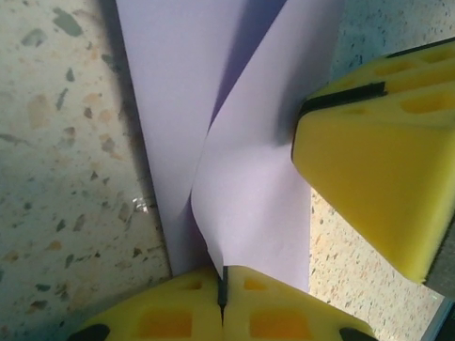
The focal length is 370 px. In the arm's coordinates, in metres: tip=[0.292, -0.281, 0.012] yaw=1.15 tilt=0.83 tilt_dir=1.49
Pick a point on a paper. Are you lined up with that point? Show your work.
Paper: at (229, 11)
Spot straight below the gripper: (218, 283)
Error right in the image ≈ 0.002 m
Error up in the image ≈ 0.067 m
Image right, in the arm's axes = (cos(yaw), sin(yaw)) = (cos(1.15), sin(1.15)) = (0.408, 0.913)
Image up, in the arm's axes = (-sin(yaw), cos(yaw)) = (-0.913, 0.408)
Move = error right × image right + error up × image up = 0.002 × (0.408, 0.913) + 0.067 × (-0.913, 0.408) = (-0.060, 0.029) m
Goal = tip + move = (0.292, -0.281) + (-0.060, 0.029) = (0.232, -0.252) m
Distance to move = √((-0.060)² + 0.029²) = 0.067 m
Lined up (within 0.02 m)? 0.067 ≥ 0.02, so no
